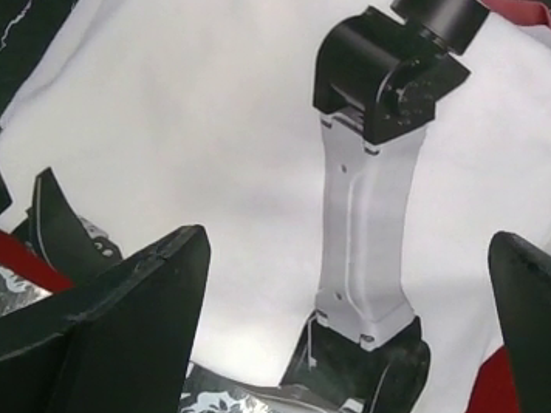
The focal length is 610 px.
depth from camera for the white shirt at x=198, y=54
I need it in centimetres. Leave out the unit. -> 24.7
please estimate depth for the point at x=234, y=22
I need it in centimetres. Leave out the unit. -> 24.8
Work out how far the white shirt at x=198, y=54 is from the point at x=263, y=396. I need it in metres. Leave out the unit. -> 0.143
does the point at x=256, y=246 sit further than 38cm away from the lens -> nope
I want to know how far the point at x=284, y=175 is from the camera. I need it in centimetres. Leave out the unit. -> 25.7
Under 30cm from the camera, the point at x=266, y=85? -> yep
